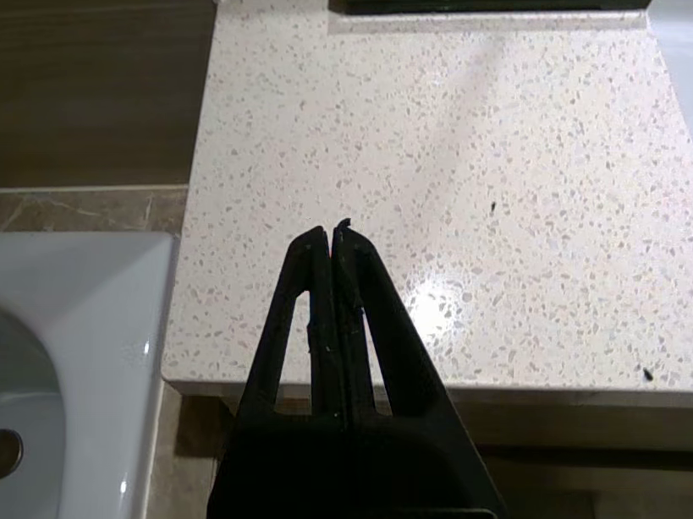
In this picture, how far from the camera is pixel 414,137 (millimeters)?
372
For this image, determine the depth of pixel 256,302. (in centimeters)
32
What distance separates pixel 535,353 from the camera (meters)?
0.30
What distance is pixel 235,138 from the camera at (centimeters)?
37
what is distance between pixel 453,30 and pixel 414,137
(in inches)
4
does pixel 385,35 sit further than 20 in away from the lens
no
